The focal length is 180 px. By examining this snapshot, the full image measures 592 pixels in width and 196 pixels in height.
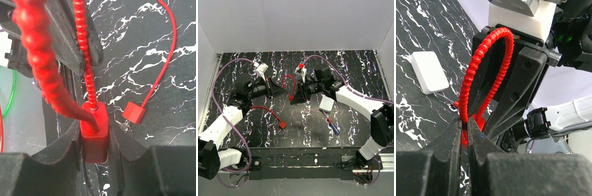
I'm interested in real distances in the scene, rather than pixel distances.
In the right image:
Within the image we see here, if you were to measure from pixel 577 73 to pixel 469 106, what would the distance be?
0.686 metres

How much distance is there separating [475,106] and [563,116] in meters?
0.396

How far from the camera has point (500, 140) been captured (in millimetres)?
574

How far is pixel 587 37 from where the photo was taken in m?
0.241

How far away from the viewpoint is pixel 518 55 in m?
0.154

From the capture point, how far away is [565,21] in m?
0.206

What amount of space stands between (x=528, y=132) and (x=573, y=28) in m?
0.416

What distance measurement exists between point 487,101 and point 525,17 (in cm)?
8.0

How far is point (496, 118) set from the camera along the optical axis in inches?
7.17

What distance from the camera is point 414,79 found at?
0.392 meters

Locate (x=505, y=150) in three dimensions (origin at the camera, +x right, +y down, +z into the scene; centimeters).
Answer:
(3.6, 16.5, 56.6)

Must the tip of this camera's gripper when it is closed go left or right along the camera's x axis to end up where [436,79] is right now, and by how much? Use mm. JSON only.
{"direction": "left", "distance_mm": 117}

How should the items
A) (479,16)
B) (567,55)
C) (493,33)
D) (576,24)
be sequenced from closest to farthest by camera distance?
1. (493,33)
2. (576,24)
3. (567,55)
4. (479,16)

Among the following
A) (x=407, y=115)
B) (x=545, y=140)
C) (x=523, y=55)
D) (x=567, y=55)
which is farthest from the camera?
(x=545, y=140)

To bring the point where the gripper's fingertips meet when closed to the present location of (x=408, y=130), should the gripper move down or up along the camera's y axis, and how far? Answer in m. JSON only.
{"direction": "down", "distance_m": 0.048}

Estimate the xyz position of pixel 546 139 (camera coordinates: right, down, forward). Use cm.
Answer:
(22.9, 18.8, 83.4)

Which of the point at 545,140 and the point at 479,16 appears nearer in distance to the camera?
the point at 479,16

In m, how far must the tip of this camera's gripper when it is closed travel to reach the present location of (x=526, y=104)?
0.084

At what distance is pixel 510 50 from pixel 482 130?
0.086 meters

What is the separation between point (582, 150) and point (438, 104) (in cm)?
311.2

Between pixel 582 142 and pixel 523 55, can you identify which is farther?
pixel 582 142

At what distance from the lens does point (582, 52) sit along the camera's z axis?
0.768 feet

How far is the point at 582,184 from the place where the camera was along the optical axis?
0.032 m

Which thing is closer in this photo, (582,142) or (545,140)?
(545,140)

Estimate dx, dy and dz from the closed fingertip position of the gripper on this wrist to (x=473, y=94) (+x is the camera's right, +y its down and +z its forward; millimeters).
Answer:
(2, -23, 40)

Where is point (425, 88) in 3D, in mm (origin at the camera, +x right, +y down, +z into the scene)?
(-161, -22, 395)

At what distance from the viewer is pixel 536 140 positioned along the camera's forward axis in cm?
75.3
